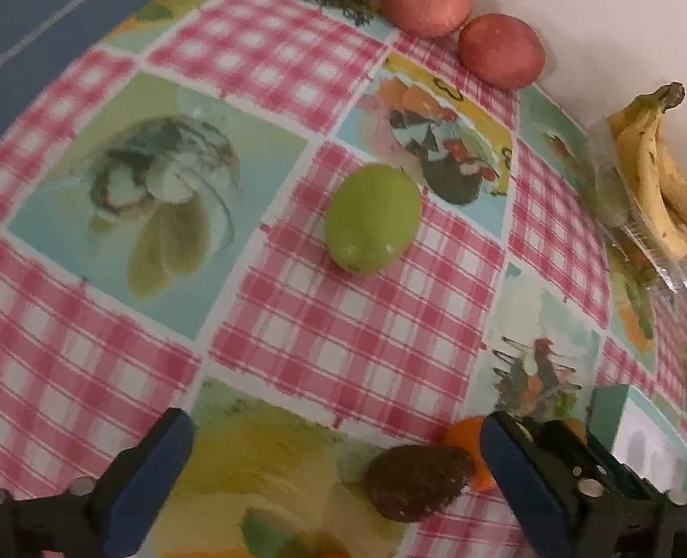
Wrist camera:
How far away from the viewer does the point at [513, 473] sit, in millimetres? 78 millimetres from the camera.
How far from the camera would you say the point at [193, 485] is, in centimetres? 11.2 centimetres, roughly.
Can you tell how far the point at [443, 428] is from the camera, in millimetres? Somewhere near 156 millimetres.
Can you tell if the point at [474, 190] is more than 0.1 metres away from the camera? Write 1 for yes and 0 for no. 1
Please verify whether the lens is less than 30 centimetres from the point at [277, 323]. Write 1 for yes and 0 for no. 1
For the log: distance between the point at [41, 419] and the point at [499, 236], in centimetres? My estimate is 25.2 centimetres.
